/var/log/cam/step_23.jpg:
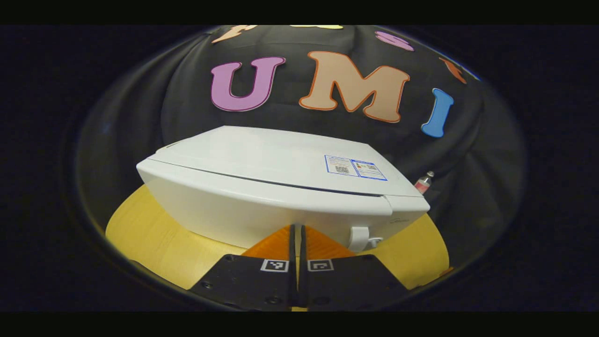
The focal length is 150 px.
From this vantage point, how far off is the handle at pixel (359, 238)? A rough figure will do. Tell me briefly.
Close to 14 cm.
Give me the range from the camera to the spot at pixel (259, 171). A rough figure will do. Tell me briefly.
It's roughly 16 cm from the lens.
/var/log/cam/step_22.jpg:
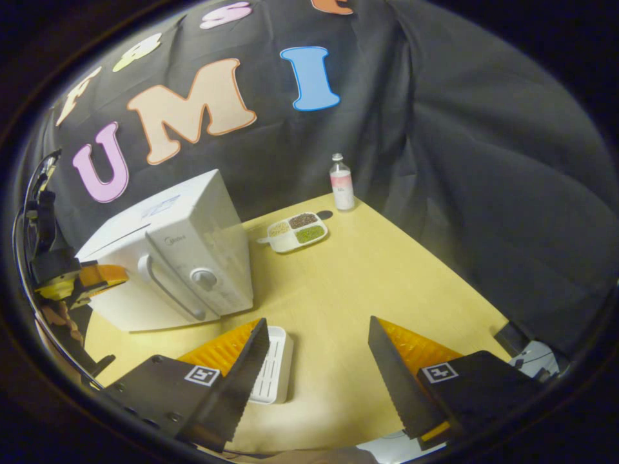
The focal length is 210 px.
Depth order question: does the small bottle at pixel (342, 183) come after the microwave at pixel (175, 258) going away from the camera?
yes
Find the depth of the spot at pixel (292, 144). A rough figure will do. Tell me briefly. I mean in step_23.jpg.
Depth: 26 cm.
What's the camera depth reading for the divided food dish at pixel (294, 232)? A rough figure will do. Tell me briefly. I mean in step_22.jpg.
The divided food dish at pixel (294, 232) sits about 56 cm away.
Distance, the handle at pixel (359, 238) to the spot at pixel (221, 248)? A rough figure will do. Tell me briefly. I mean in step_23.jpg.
Straight line: 29 cm.
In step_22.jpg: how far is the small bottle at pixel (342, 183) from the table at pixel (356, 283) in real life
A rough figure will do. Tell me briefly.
32 cm
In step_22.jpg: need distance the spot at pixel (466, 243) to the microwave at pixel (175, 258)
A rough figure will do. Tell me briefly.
The distance is about 94 cm.
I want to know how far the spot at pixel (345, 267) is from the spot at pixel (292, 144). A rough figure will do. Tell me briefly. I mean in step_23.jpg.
23 cm or so.
